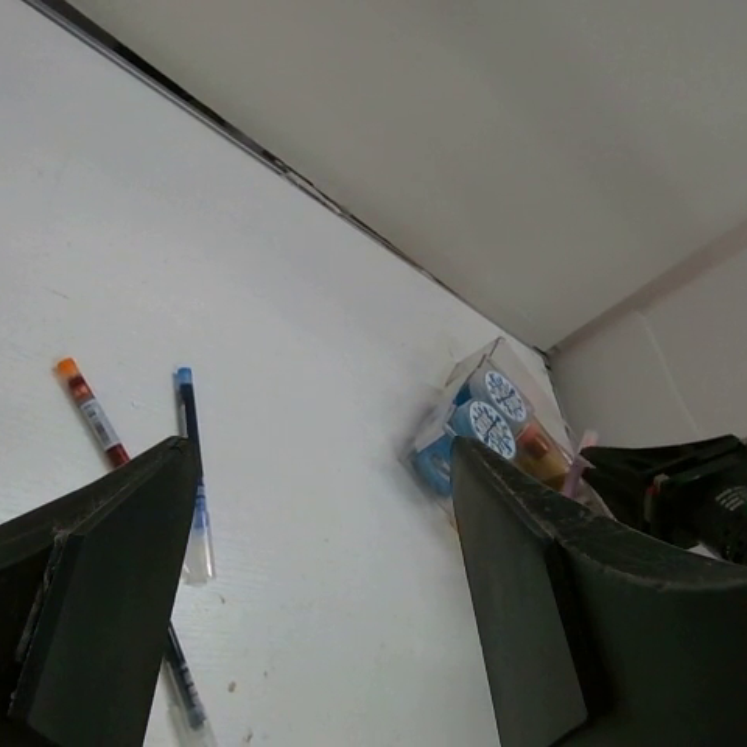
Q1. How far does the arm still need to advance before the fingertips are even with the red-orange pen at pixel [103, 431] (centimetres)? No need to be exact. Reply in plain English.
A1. 11 cm.

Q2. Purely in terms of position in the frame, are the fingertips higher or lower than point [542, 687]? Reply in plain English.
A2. In the frame, the fingertips appear higher than point [542, 687].

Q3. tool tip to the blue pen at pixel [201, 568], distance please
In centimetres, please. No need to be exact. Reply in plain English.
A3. Roughly 23 cm.

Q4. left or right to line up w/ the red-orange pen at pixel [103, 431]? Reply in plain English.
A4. I'd say left.

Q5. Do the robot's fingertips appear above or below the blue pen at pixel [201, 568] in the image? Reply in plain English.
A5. The robot's fingertips appear above the blue pen at pixel [201, 568] in the image.

